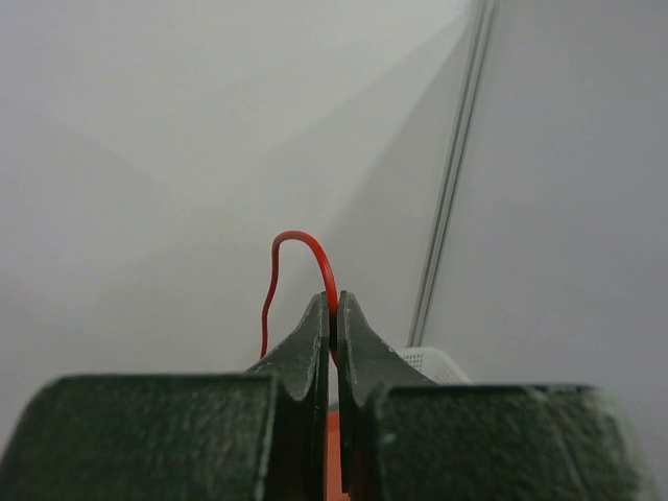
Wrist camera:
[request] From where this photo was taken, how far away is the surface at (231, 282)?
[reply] Approx. 72.5 cm
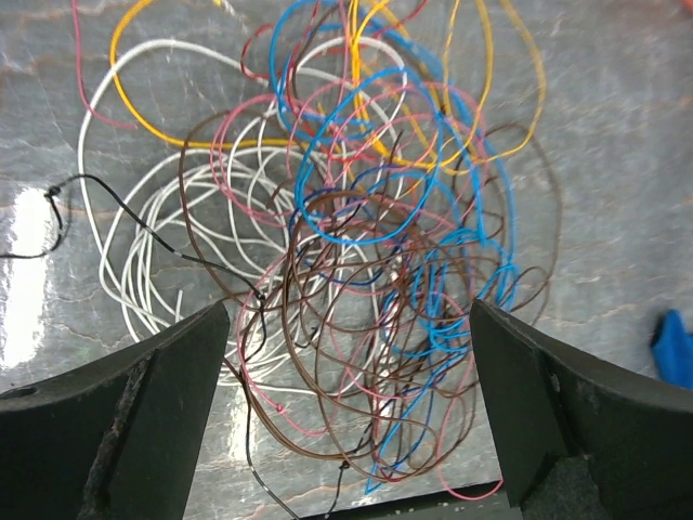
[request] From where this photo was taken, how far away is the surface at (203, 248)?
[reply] Approx. 22.8 cm
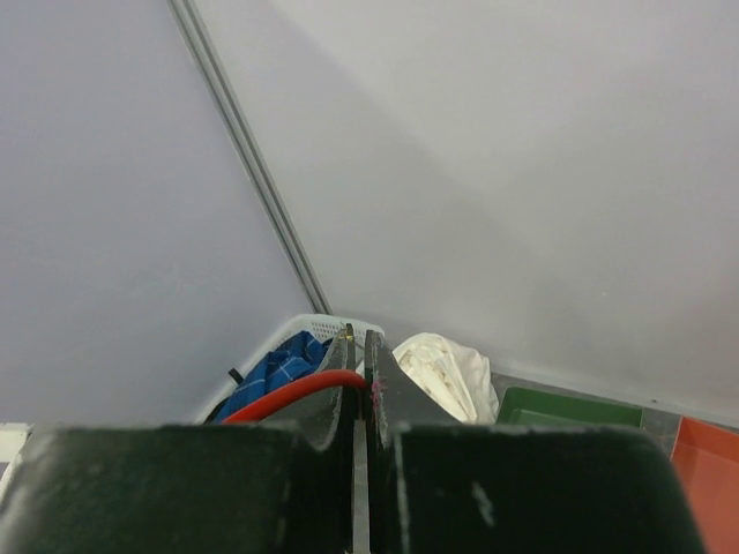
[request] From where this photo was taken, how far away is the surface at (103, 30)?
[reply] Approx. 65.7 cm
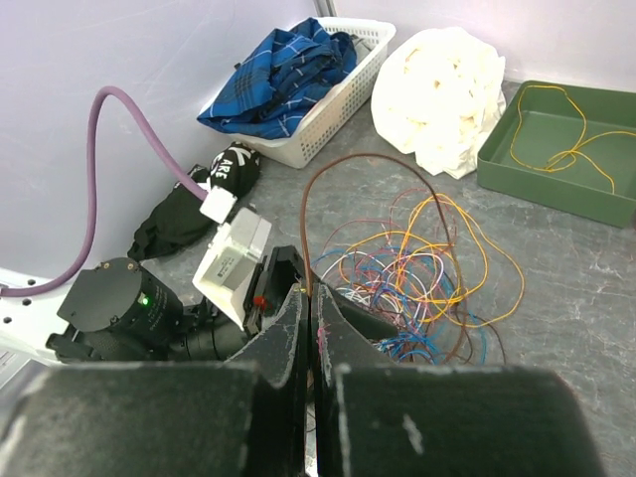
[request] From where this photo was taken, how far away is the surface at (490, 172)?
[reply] Approx. 54.7 cm
